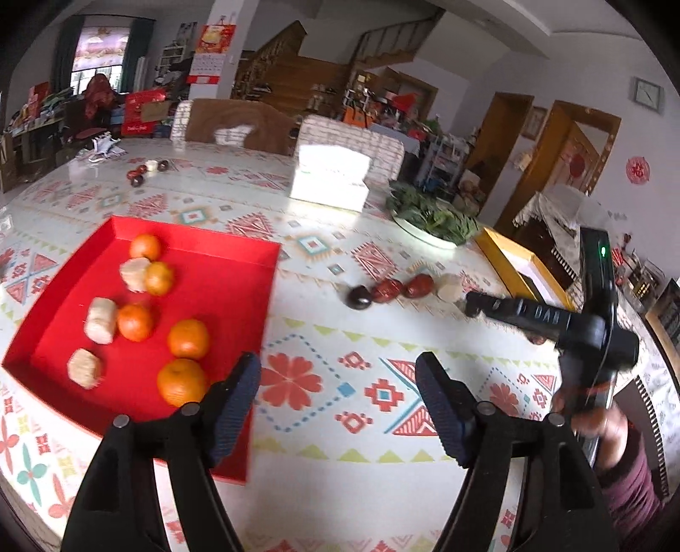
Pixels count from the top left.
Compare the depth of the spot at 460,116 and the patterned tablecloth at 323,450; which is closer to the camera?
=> patterned tablecloth at 323,450
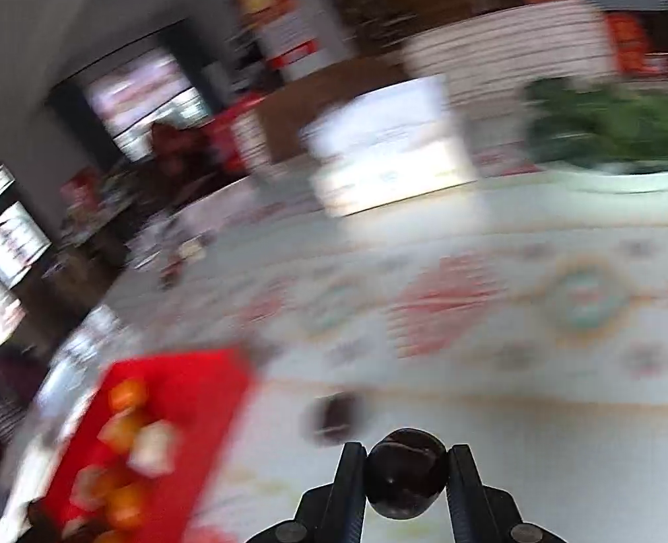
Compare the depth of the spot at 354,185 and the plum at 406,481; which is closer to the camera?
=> plum at 406,481
